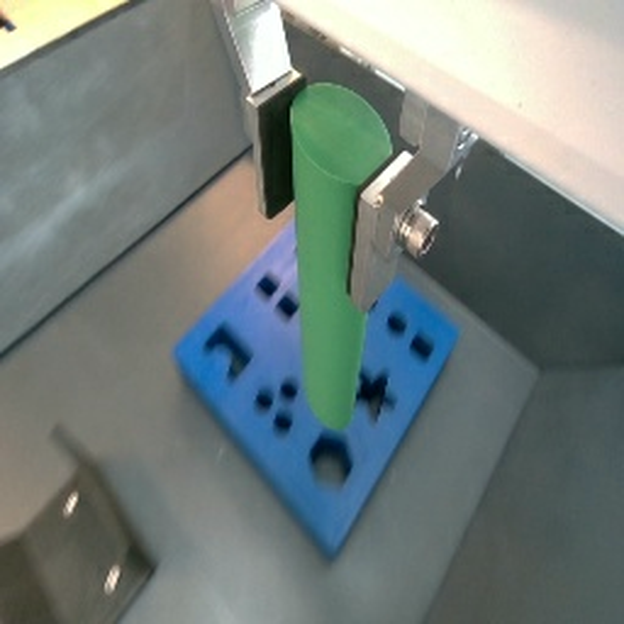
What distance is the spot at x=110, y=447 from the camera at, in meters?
I'd say 0.416 meters.
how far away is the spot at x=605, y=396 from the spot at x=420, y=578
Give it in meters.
Straight line: 0.234 meters.
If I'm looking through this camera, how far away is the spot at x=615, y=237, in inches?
That's 14.5 inches.
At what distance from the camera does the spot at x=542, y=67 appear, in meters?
Maybe 0.062 meters.
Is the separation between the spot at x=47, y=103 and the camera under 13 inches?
no
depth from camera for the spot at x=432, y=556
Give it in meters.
Its depth is about 0.373 meters.
